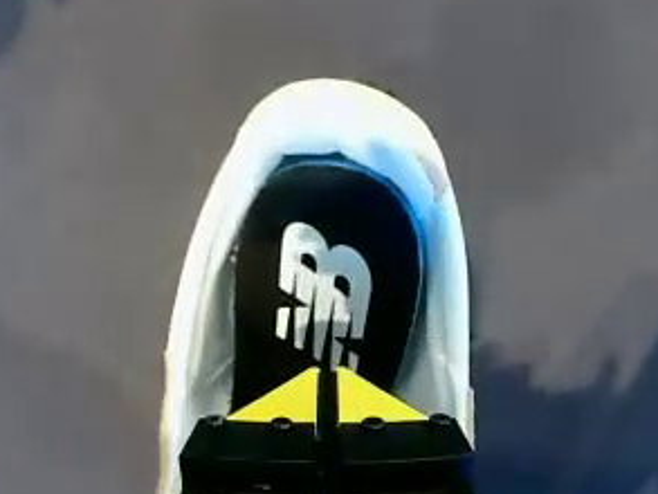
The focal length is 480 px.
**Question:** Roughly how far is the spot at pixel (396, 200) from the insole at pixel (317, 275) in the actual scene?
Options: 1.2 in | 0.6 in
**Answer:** 1.2 in

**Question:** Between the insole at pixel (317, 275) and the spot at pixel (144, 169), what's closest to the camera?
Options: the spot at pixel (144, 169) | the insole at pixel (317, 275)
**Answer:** the insole at pixel (317, 275)

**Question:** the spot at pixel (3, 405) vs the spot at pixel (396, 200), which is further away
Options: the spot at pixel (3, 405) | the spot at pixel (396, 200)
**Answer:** the spot at pixel (3, 405)

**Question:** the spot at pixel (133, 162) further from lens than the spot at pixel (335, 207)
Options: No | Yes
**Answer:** Yes

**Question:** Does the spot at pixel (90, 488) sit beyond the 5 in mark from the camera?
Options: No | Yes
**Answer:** Yes

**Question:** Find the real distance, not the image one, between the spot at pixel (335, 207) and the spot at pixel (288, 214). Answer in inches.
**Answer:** 0.5 in

